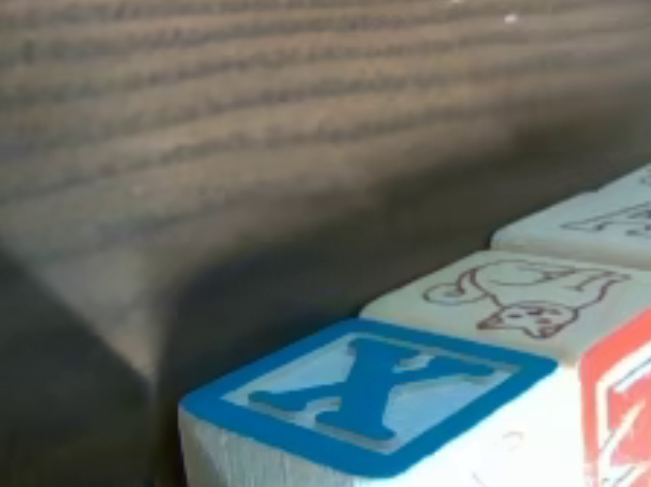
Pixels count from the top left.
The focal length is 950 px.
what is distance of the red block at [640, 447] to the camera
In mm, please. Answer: 117
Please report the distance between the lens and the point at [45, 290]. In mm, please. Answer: 90
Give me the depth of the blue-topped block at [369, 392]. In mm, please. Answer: 100
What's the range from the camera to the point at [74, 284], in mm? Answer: 92
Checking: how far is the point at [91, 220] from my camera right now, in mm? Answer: 93
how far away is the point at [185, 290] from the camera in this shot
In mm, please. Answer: 103
